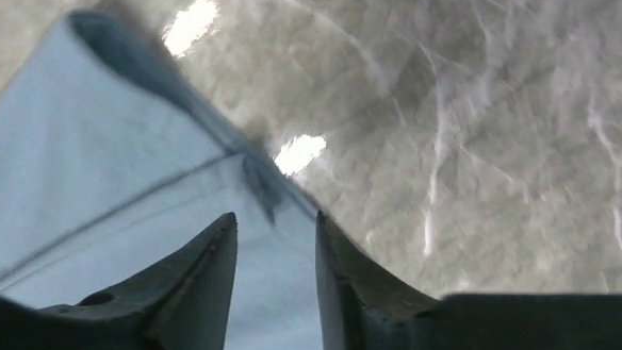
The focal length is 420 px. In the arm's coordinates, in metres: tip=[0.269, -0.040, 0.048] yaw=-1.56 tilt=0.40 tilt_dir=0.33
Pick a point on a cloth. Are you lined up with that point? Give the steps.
Cloth: at (97, 165)
Where the gripper would land: (289, 175)
Offset right in the picture ≈ -0.087 m
Offset up in the picture ≈ 0.001 m
Picture right, in the arm's axes = (cos(yaw), sin(yaw)) = (cos(-1.56), sin(-1.56)) = (0.011, -1.000)
Picture up, in the arm's axes = (-sin(yaw), cos(yaw)) = (1.000, 0.011)
Move = offset right · picture right + offset up · picture up = -0.087 · (0.011, -1.000) + 0.001 · (1.000, 0.011) = (0.000, 0.087) m
Goal = tip + move = (0.269, -0.040) + (0.000, 0.087) = (0.269, 0.047) m
Length of the move = √(0.000² + 0.087²) = 0.087 m
Lined up (within 0.02 m)? 0.087 ≥ 0.02, so no
